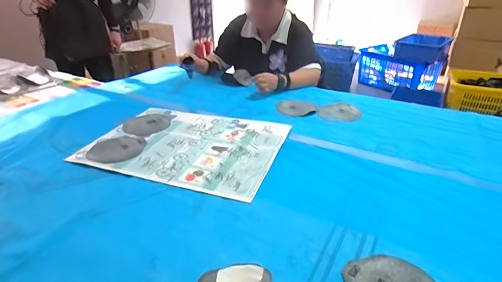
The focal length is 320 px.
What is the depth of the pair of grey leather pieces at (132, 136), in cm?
99.3
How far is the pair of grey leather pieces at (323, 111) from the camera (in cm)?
114.6
